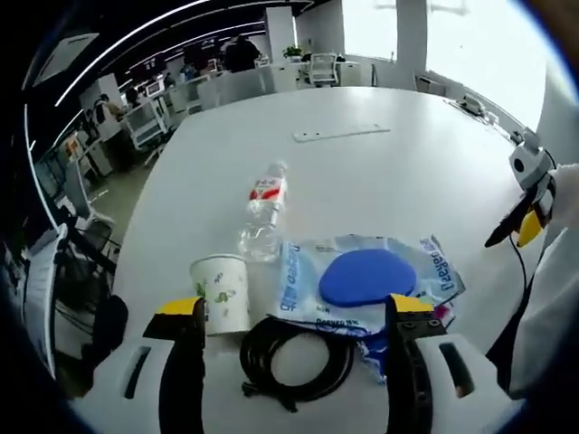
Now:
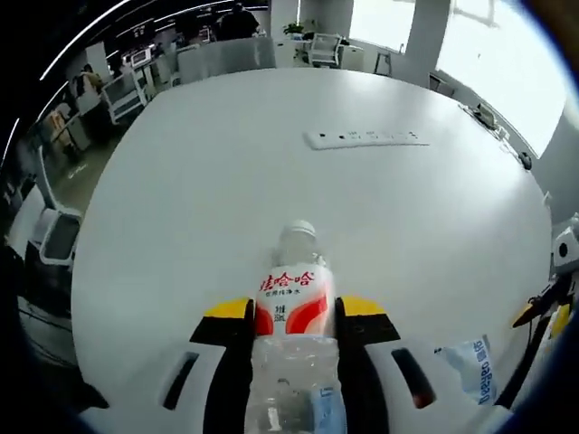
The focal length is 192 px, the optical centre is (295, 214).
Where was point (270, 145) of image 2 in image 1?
[272, 142]
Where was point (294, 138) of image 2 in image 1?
[286, 137]
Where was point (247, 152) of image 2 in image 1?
[257, 147]
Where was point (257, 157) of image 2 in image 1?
[263, 149]
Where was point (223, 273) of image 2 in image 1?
[243, 199]
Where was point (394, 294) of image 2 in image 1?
[344, 203]
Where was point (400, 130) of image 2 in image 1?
[366, 124]
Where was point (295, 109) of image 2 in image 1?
[289, 121]
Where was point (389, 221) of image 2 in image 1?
[343, 171]
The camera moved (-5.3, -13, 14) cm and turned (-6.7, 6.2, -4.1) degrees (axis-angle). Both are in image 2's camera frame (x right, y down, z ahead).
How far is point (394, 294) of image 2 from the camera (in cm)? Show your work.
Same point in image 1: (344, 203)
Lens distortion: too large to triangulate
Depth ~ 16.4 cm
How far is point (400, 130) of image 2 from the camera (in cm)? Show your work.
Same point in image 1: (366, 124)
Lens distortion: too large to triangulate
Depth ~ 35.0 cm
